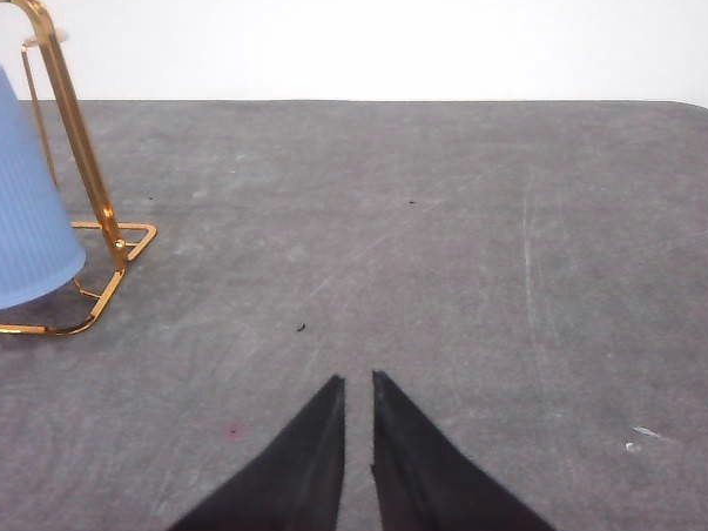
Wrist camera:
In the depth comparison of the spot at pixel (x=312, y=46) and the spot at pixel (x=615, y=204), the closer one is the spot at pixel (x=615, y=204).
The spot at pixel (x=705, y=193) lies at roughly 452 mm from the camera.
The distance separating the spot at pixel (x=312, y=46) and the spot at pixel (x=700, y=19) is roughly 451 mm.
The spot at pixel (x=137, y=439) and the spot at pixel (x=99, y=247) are 192 mm apart.
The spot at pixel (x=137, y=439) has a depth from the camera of 250 mm.
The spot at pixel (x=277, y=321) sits 320 mm from the camera.
